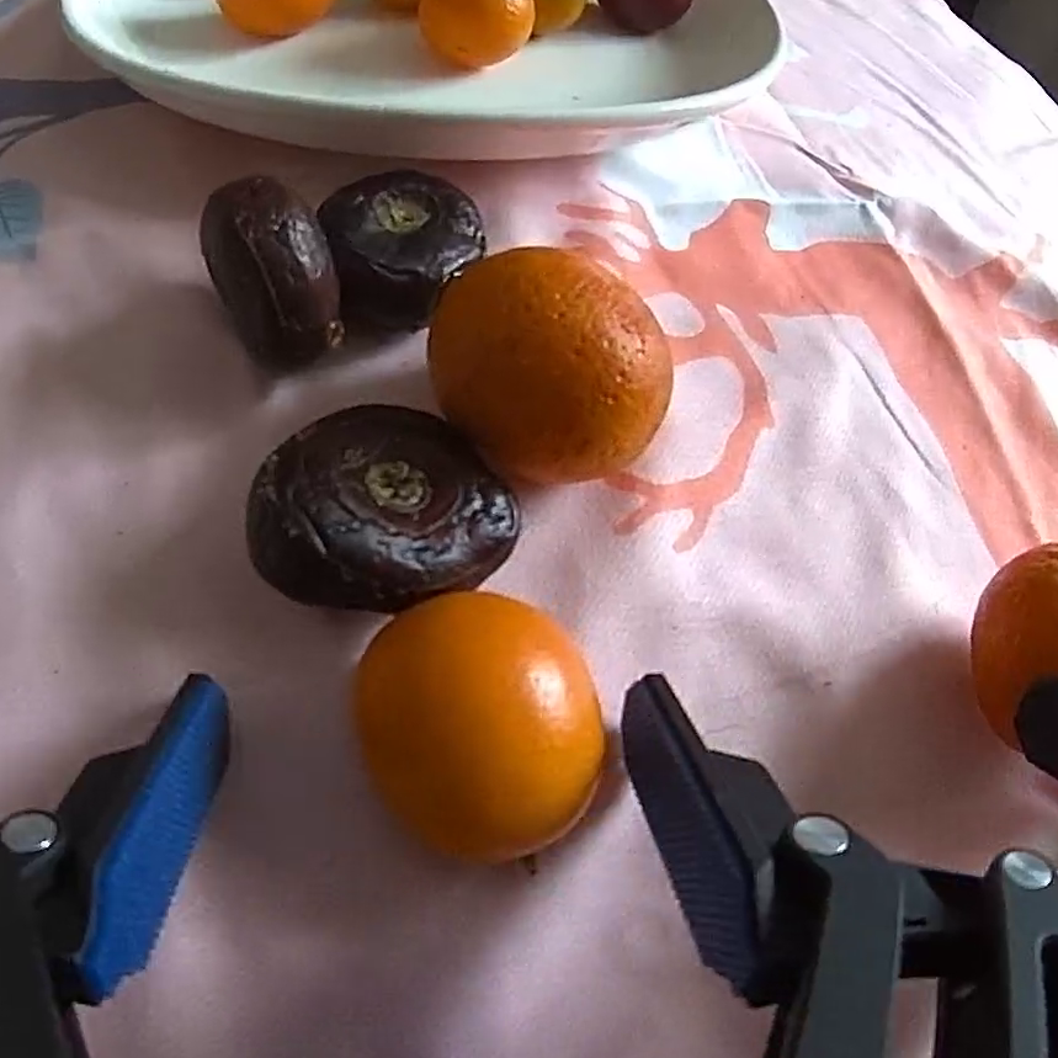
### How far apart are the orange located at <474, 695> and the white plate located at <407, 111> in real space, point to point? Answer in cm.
12.4 centimeters.

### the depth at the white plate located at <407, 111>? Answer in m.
0.152 meters.

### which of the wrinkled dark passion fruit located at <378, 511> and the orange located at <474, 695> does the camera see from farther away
The wrinkled dark passion fruit.

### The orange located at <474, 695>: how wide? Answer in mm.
34 millimeters.

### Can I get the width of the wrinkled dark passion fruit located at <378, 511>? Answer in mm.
44 millimeters.

